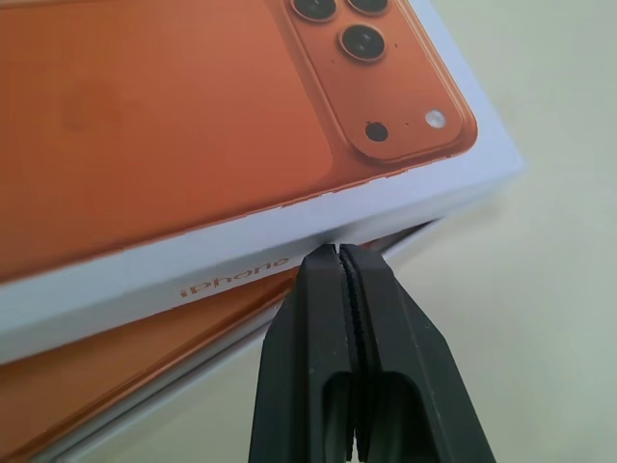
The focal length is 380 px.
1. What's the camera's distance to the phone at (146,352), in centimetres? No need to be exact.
10 cm
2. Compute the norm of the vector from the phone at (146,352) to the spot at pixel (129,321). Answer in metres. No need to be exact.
0.01 m
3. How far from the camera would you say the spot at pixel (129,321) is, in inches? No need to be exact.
4 in
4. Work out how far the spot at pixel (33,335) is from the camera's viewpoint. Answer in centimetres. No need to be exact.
8 cm
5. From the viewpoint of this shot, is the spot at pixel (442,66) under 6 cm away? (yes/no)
no
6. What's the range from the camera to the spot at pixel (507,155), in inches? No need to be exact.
4 in
